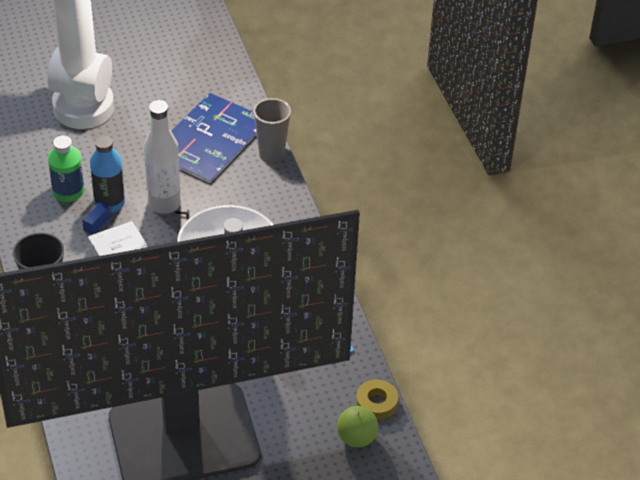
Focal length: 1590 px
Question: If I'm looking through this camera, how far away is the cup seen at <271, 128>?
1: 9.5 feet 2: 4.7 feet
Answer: 1

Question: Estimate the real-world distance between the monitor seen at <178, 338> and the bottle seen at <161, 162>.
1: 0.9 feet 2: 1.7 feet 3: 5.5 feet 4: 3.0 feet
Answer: 2

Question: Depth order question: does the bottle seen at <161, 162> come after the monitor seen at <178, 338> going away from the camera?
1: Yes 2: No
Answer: 1

